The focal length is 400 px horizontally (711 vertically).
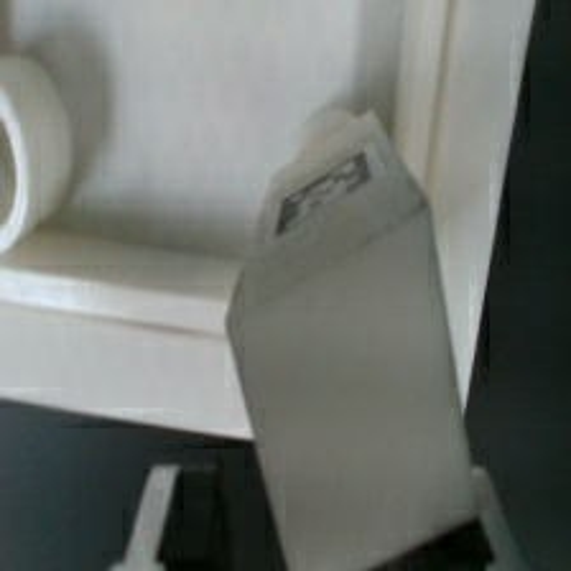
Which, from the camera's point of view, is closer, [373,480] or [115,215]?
[373,480]

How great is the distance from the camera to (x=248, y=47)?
0.14 m

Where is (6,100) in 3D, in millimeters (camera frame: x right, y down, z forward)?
(-87, -31, 123)

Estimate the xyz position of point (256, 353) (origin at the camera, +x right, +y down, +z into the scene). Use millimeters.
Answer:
(-6, 7, 68)

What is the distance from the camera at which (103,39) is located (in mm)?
143

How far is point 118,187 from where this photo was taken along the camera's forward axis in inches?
6.03

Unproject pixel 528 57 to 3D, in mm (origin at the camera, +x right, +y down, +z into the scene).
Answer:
(82, -43, 138)

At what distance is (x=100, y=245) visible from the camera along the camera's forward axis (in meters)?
0.15

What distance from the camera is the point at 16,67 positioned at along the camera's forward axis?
134 millimetres

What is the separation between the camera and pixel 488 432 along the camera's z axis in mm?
168

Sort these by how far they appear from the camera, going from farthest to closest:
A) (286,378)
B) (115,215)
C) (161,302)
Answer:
(115,215)
(161,302)
(286,378)

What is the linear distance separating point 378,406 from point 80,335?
4.33 inches

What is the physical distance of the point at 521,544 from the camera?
17.8 cm

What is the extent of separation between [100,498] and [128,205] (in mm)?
83

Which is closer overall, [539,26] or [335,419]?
[335,419]

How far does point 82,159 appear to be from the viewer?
152 mm

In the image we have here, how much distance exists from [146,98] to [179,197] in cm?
2.3

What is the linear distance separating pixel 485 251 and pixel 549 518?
0.318ft

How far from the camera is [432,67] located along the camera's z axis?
0.12m

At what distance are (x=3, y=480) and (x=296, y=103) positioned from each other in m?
0.17

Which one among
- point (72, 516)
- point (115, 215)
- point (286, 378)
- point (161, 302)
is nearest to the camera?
point (286, 378)

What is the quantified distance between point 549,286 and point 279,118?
4.29 inches

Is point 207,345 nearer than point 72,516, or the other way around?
point 207,345
